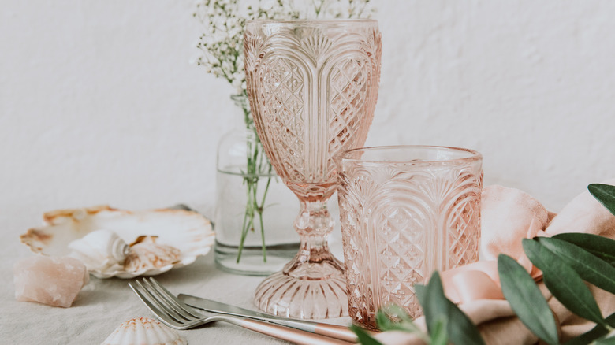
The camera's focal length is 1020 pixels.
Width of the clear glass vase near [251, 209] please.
approximately 6cm

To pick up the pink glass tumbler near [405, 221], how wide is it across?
approximately 8cm

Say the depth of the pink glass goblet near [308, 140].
approximately 59cm

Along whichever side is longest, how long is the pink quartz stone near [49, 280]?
approximately 4cm

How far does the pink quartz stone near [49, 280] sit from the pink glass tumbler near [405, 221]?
approximately 22cm

